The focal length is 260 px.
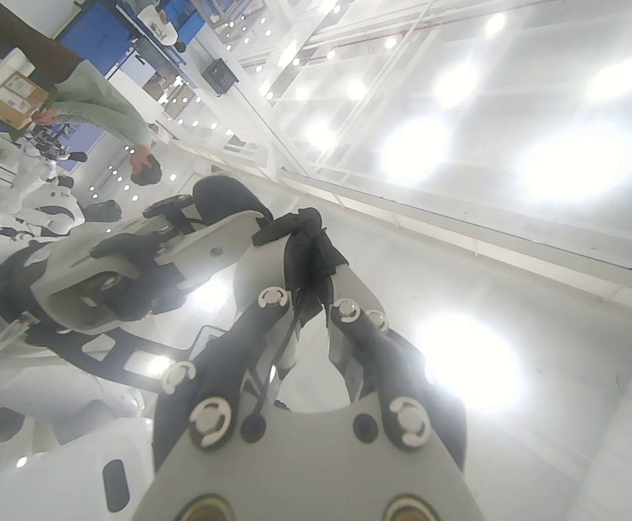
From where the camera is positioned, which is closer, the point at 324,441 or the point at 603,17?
the point at 324,441

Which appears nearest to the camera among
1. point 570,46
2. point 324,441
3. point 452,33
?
point 324,441

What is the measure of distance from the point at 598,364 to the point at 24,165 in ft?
18.02

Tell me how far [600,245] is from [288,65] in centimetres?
668.6

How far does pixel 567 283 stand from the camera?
10.602 feet

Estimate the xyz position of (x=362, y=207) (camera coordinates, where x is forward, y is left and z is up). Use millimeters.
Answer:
(4597, -844, 974)

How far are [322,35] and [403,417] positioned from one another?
25.484 feet

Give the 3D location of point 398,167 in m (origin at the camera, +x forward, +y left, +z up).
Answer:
(4.311, -1.403, 1.615)

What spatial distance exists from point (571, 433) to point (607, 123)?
352.2 cm

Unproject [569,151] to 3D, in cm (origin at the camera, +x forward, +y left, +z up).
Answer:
(306.6, -308.6, 134.9)

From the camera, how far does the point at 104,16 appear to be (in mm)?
4076

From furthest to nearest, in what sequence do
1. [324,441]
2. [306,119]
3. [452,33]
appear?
[306,119] → [452,33] → [324,441]

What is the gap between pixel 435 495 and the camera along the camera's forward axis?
0.06 m

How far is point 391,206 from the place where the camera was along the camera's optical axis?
404.8cm

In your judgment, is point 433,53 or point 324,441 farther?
point 433,53

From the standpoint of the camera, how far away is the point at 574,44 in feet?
10.33

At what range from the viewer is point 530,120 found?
332.4 cm

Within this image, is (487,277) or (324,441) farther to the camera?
(487,277)

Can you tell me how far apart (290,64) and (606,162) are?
6.17m

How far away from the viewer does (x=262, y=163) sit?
5.85m

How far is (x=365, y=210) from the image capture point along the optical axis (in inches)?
183.05

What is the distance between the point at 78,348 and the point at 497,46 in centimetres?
562.0

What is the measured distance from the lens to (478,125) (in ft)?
12.04
